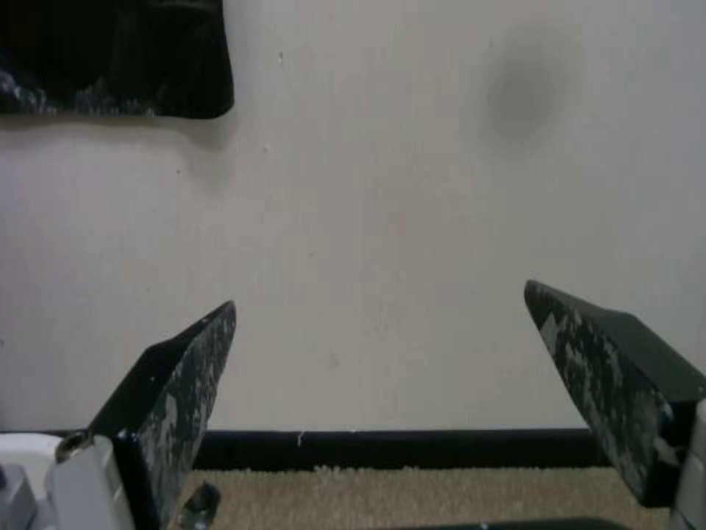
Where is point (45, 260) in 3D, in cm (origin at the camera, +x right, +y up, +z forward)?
(-39.6, 0.9, 46.0)

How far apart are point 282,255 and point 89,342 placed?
294 mm

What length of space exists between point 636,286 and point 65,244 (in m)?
0.774

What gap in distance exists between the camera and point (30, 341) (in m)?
0.497

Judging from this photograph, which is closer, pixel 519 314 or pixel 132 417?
pixel 132 417

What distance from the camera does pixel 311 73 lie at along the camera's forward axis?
404 millimetres

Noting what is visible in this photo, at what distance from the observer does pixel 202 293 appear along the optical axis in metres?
0.486

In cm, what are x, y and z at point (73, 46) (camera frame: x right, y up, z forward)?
(-29.6, 17.9, 37.9)

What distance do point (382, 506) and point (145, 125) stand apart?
49.2 centimetres

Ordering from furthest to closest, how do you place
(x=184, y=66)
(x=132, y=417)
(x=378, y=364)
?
1. (x=378, y=364)
2. (x=184, y=66)
3. (x=132, y=417)

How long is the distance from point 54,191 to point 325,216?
0.329 m

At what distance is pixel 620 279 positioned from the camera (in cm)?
49.9

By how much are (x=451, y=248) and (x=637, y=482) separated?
1.337 ft

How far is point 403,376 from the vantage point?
1.772 feet

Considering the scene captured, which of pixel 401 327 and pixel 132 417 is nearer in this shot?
pixel 132 417

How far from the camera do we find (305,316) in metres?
0.502

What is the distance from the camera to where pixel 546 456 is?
1.897ft

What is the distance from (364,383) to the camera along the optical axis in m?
0.542

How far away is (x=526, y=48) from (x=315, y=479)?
528 mm

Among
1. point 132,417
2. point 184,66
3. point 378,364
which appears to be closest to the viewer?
point 132,417

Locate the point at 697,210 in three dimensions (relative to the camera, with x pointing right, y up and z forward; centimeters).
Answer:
(46.0, 6.0, 47.1)

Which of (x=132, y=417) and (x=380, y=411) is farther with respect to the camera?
(x=380, y=411)

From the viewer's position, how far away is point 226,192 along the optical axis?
1.451 feet
